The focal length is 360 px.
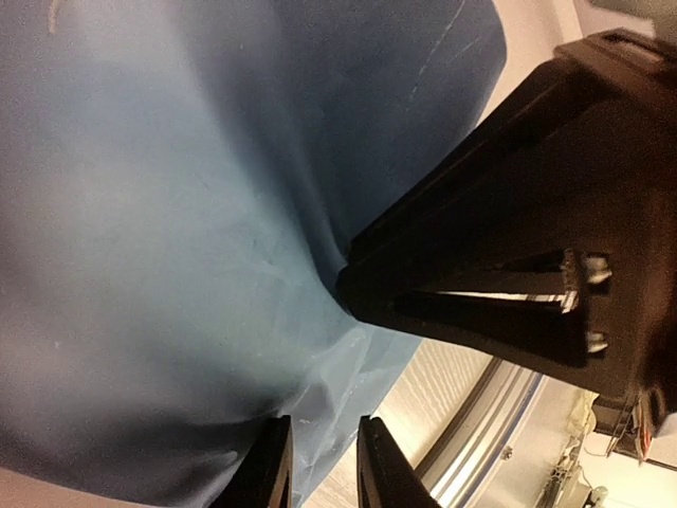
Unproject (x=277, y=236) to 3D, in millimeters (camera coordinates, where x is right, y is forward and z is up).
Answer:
(-13, 92, 3)

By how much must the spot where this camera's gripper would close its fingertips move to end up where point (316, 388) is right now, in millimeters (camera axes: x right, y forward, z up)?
(-4, 16, 6)

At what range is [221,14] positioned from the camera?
0.231 ft

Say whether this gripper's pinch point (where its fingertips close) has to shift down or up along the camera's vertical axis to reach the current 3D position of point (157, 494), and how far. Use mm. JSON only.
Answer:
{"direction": "down", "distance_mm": 19}

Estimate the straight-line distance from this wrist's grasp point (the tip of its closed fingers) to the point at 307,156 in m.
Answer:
0.08

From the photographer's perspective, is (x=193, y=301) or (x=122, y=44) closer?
(x=122, y=44)

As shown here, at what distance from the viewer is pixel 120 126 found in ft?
0.21

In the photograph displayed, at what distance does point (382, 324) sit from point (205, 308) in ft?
0.15

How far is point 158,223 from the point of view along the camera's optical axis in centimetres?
7.3

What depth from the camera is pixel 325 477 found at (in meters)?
0.12

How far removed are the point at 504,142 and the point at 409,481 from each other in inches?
3.00

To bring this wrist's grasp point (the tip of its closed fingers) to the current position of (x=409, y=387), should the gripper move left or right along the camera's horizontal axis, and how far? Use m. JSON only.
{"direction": "right", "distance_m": 0.035}

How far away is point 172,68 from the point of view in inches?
2.67

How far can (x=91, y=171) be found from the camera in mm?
62

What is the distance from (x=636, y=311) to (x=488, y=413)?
0.574 ft

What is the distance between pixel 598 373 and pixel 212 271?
0.09 meters

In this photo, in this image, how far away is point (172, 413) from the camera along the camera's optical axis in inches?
3.14

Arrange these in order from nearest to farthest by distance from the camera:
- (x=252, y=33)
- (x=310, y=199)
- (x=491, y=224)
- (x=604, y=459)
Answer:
1. (x=491, y=224)
2. (x=252, y=33)
3. (x=310, y=199)
4. (x=604, y=459)

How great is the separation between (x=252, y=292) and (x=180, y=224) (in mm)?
26

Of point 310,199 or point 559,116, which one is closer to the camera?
point 559,116

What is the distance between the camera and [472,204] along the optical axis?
0.06 meters

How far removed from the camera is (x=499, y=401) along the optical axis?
19.6cm

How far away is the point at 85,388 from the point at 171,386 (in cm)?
2.2

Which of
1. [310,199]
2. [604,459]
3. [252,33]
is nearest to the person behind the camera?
[252,33]

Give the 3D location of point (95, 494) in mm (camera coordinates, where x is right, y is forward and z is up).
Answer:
(-63, 67, -67)

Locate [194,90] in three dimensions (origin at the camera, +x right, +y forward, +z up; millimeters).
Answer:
(-30, 72, 35)
